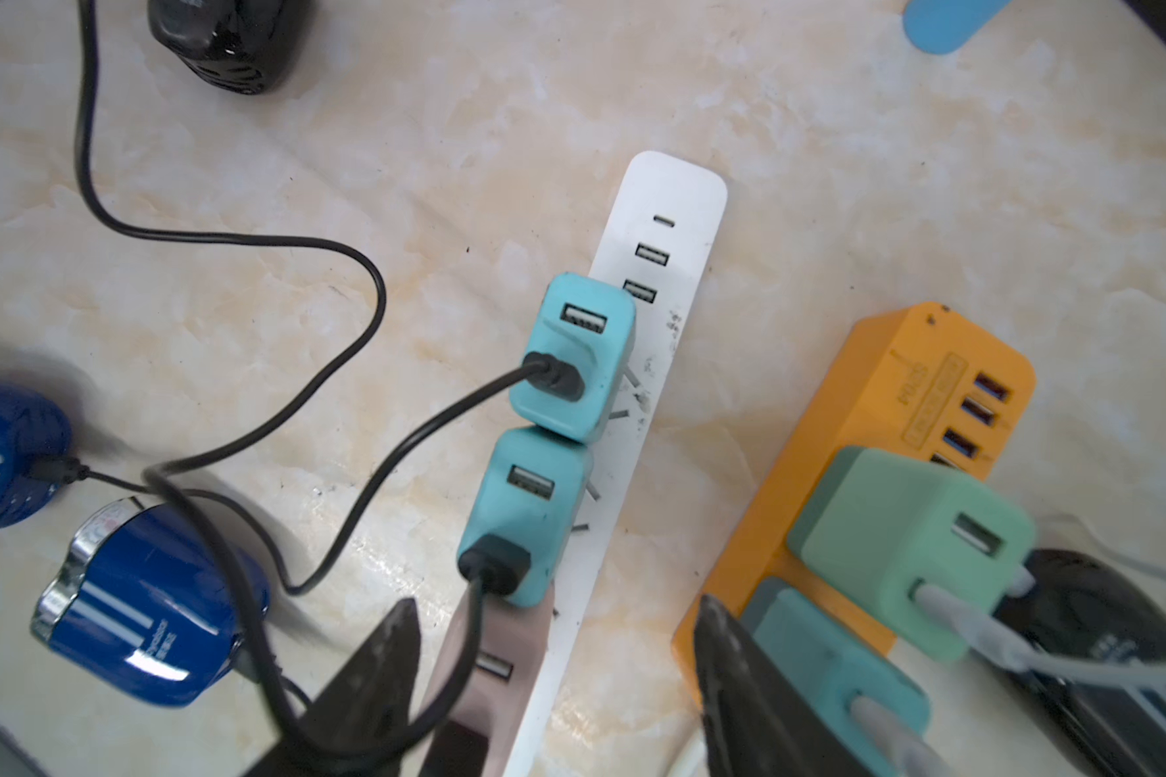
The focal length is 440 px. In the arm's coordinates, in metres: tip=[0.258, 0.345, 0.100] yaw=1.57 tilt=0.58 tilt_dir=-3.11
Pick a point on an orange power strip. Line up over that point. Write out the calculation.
Orange power strip: at (897, 424)
Where the gripper would land: (562, 551)
Error right in the picture: about 0.117 m
Error up in the picture: about 0.044 m
Picture right, in the arm's axes = (cos(yaw), sin(yaw)) = (cos(1.57), sin(1.57)) = (0.001, 1.000)
Picture up, in the arm's axes = (-sin(yaw), cos(yaw)) = (-1.000, 0.001)
Move = error right * picture right + error up * picture up = 0.117 * (0.001, 1.000) + 0.044 * (-1.000, 0.001) = (-0.044, 0.117) m
Goal = tip + move = (0.258, 0.345) + (-0.044, 0.117) = (0.214, 0.462) m
Length of the move = sqrt((-0.044)^2 + 0.117^2) = 0.125 m
Lined up to begin with (within 0.02 m)? 0.125 >= 0.02, so no
